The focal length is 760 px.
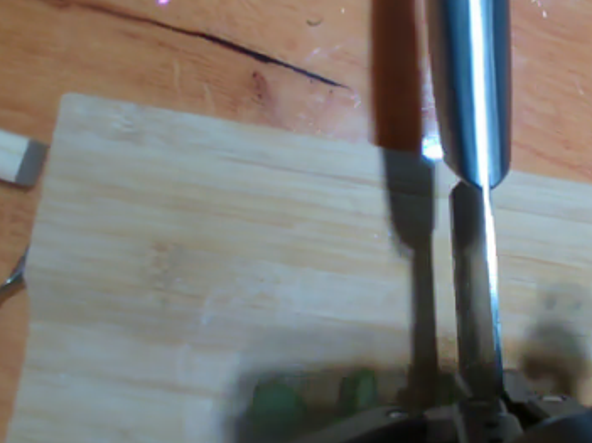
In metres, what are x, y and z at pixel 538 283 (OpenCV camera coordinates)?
(0.099, 0.025, 0.304)

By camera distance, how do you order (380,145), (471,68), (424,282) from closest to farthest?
(471,68) → (424,282) → (380,145)

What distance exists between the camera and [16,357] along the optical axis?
1.093 ft

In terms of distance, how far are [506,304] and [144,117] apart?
6.60 inches

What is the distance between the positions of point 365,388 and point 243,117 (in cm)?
12.8

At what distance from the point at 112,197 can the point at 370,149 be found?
0.352 feet

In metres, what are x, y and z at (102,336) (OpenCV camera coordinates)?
(-0.077, 0.046, 0.314)

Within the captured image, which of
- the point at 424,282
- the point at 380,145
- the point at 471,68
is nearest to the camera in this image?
the point at 471,68

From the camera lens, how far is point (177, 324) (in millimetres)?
312

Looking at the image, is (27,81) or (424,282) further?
(27,81)

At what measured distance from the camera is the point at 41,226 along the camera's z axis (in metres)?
0.320

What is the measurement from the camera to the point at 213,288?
1.025ft

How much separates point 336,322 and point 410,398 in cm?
4.2

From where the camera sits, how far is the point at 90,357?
1.030ft

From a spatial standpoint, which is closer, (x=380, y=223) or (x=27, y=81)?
(x=380, y=223)

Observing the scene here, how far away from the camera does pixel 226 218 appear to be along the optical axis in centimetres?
31.5

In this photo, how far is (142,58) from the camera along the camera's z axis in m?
0.342

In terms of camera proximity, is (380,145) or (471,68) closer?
(471,68)

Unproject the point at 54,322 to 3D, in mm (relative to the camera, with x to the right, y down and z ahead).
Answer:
(-96, 40, 316)

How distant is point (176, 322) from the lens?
31.2 centimetres

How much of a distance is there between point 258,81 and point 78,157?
0.270 ft

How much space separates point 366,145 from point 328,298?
0.065 meters

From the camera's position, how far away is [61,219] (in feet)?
1.048
